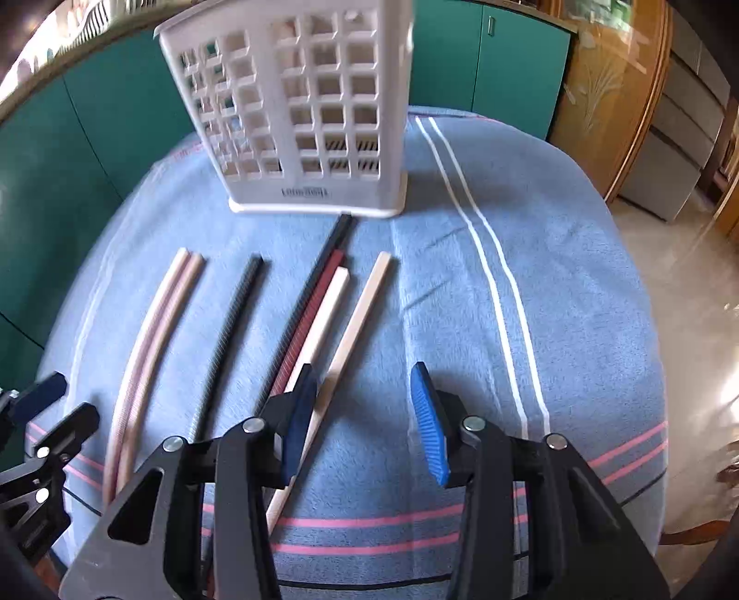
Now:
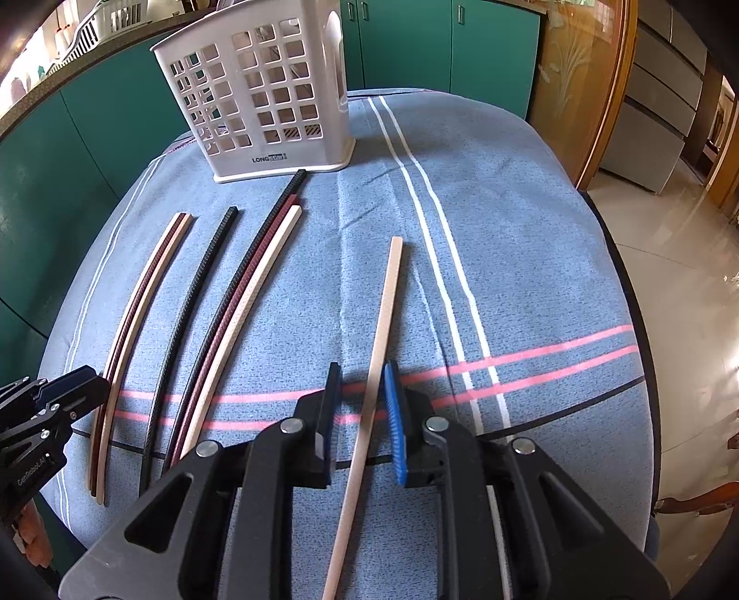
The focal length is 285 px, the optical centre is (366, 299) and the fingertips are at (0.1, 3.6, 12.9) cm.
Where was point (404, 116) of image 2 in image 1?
[463, 150]
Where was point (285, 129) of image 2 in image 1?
[331, 159]
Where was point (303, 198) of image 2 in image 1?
[350, 256]
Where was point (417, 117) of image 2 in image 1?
[479, 155]
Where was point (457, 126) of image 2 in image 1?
[523, 173]
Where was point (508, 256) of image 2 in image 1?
[579, 355]
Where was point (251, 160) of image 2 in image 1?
[279, 191]
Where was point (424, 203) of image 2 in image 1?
[499, 284]
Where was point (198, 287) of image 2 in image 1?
[219, 369]
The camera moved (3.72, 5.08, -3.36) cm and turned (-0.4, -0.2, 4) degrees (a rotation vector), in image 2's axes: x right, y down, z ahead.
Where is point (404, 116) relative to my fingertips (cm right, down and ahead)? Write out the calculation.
Match in image 1: (463, 150)
Lens distortion: too large to triangulate
Estimated depth: about 25.4 cm
Right of the camera: about 4.1 cm
Down from the camera: about -19.4 cm
From the fingertips = (right, down, depth) - fingertips = (4.1, -19.4, 25.4) - (0.1, 3.6, 12.9) = (4.0, -23.0, 12.5) cm
Would the fingertips close on that exact spot? no
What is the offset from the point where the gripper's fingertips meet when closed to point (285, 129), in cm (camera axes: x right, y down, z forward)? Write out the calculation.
Match in image 1: (331, 159)
Lens distortion: too large to triangulate
Estimated depth: about 19.0 cm
Right of the camera: about -6.4 cm
Down from the camera: about -13.5 cm
From the fingertips = (right, down, depth) - fingertips = (-6.4, -13.5, 19.0) - (0.1, 3.6, 12.9) = (-6.5, -17.1, 6.1) cm
Would the fingertips close on that exact spot? no
